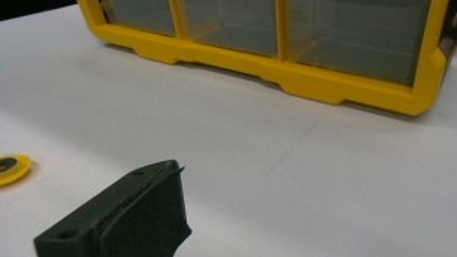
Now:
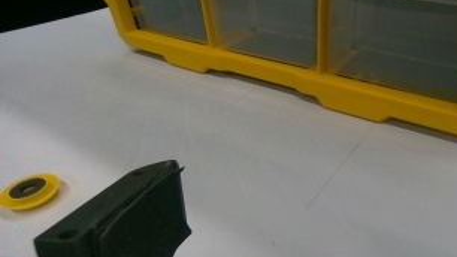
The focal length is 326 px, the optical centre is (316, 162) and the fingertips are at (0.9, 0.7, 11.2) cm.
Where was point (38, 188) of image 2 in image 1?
[9, 167]
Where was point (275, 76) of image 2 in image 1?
[240, 66]
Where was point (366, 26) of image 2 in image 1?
[326, 19]
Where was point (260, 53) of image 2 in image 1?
[227, 44]
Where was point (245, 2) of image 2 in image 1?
out of view
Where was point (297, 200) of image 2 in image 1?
[256, 173]
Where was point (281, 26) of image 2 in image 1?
[244, 17]
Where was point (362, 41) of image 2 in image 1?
[323, 32]
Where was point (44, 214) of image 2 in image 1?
[15, 191]
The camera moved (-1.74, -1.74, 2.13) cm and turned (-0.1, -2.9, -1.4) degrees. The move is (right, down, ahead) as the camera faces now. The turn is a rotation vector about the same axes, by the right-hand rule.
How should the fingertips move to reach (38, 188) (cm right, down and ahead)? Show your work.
Match in image 1: (9, 167)
Lens distortion: small
Without the rotation = (9, 167) rotated by (0.1, 2.9, 1.4) degrees = (39, 159)
Parallax in y = 159 − 188 = -29 px
Pixels from centre = 159 − 162 = -3 px
Depth = (focal length × move down − pixels from centre × move ahead) / parallax = (326 × (-1.74) − (-3) × 2.13) / (-29) = (-567.24 − (-6.39)) / (-29) = -560.85 / (-29) = 19.3 cm
Right of the camera ≈ -16.6 cm
Down from the camera ≈ 1.6 cm
From the fingertips = (right, down, depth) − fingertips = (-16.6, 1.6, 19.3) − (0.9, 0.7, 11.2) = (-17.5, 0.9, 8.1) cm
Would the fingertips close on that exact spot? no
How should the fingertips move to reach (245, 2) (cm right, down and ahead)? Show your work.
Match in image 1: out of view, so can't triangulate
Estimated depth ≈ 26.8 cm
Right of the camera ≈ -5.8 cm
Down from the camera ≈ -13.3 cm
From the fingertips = (right, down, depth) − fingertips = (-5.8, -13.3, 26.8) − (0.9, 0.7, 11.2) = (-6.7, -14.0, 15.6) cm
Would the fingertips close on that exact spot? no
